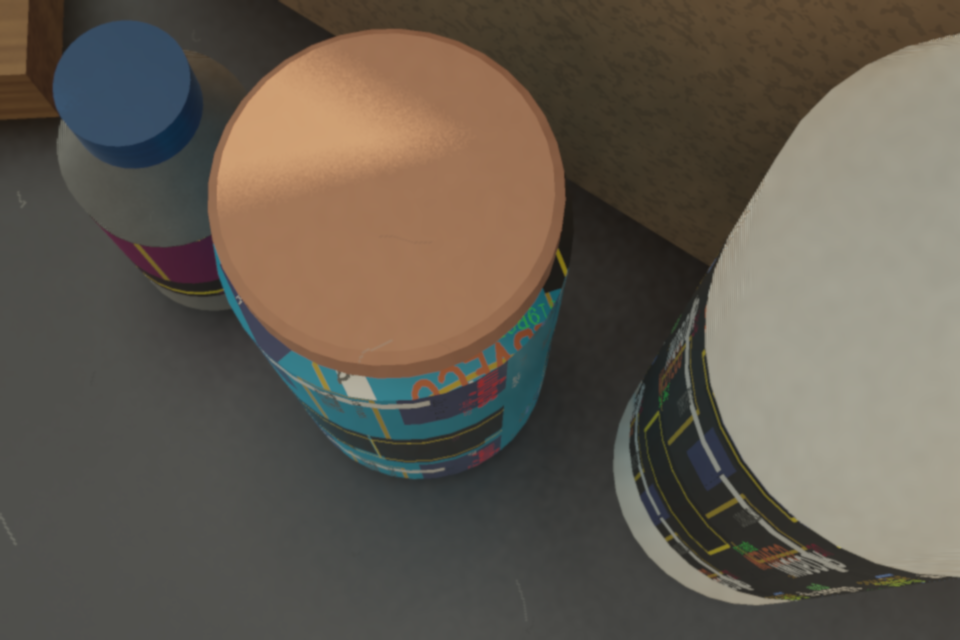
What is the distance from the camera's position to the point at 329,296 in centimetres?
21.8

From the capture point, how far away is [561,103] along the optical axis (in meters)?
0.328

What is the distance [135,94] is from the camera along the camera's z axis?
0.886ft

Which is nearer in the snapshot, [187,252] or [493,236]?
[493,236]

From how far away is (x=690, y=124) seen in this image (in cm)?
29.5

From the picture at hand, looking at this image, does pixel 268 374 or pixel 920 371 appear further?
pixel 268 374

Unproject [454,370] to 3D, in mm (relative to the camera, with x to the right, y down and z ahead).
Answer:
(-5, 9, 232)

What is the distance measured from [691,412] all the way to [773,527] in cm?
2.5

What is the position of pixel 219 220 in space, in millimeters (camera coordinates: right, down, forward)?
(-47, -18, 221)

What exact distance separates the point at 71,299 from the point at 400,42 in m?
0.176

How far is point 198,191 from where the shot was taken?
0.951 feet

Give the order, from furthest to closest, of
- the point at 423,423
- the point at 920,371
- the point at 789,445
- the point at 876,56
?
the point at 423,423 → the point at 876,56 → the point at 789,445 → the point at 920,371

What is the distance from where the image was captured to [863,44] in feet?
0.743

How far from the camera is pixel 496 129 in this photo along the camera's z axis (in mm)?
226

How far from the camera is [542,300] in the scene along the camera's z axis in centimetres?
23.6

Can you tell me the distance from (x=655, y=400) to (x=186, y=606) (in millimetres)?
154

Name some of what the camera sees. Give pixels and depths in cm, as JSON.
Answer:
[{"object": "jar", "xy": [396, 244], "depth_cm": 22.0}]

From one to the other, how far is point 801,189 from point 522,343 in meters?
0.082
